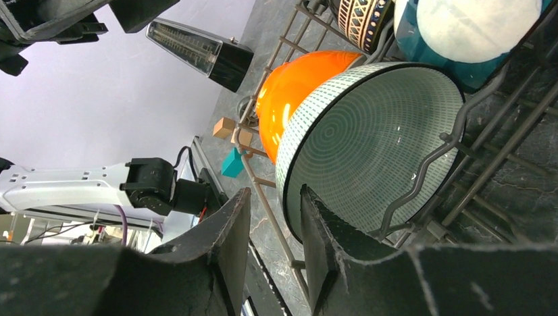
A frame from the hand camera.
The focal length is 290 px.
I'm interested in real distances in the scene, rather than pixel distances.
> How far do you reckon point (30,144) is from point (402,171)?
84.1 centimetres
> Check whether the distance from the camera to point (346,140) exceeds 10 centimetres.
yes
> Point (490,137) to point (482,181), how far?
3.0 centimetres
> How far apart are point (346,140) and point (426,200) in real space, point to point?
6.6 centimetres
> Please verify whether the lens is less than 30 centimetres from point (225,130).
no
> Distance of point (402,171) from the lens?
18.6 centimetres
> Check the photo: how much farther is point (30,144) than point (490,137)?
51.3 centimetres
